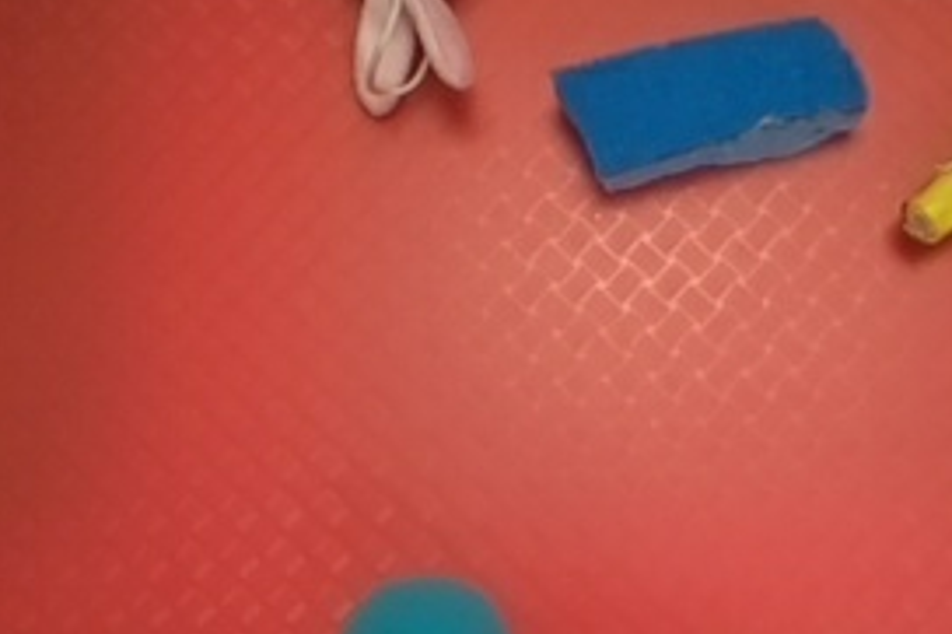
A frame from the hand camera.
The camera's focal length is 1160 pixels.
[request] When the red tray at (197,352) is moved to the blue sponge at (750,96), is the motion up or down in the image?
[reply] Up
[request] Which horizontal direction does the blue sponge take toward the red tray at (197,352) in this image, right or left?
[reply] Left
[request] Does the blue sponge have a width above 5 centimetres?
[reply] No
